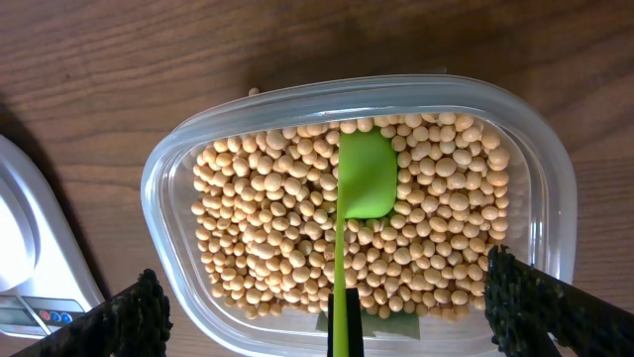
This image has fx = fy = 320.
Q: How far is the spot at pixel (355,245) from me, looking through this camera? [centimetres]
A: Close to 14 cm.
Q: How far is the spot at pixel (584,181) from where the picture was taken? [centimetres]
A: Looks like 16 cm.
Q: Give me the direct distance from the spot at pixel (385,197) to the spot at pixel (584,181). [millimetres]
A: Roughly 108 mm in a straight line.
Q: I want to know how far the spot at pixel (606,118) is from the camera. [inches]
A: Approximately 6 in.
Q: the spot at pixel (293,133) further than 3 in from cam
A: Yes.
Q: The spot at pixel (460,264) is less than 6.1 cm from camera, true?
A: No.
